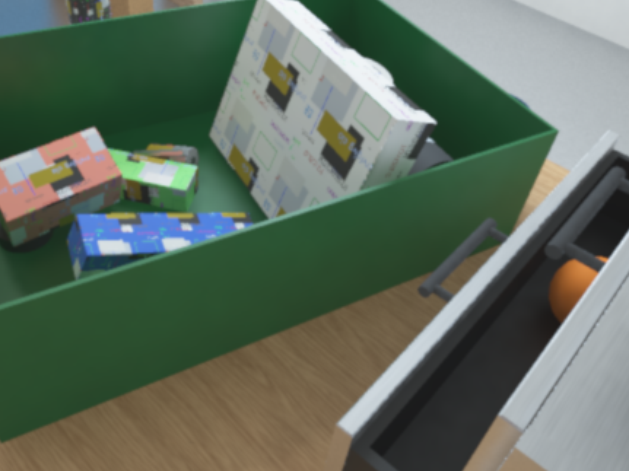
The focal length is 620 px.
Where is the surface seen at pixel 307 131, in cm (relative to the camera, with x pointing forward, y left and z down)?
(67.4, 0.8, -11.4)

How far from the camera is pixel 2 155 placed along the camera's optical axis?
783 millimetres

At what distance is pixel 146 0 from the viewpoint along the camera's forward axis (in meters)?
2.681

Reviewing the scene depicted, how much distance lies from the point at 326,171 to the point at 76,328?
298 millimetres

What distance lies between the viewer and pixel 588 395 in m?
0.259

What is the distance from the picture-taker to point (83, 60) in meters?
0.755

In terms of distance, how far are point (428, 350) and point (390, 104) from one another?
277mm

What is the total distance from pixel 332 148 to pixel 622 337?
40.3cm

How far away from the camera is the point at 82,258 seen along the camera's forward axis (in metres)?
0.531

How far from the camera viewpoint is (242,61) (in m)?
0.767

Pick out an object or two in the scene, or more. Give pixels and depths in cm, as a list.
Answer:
- box (51, 185): 63.0 cm

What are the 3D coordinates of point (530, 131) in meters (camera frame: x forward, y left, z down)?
(0.694, -0.239, -0.115)

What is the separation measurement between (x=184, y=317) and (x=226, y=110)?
348mm

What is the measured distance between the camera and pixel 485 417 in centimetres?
47.4

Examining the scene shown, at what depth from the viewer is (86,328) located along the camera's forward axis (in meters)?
0.490
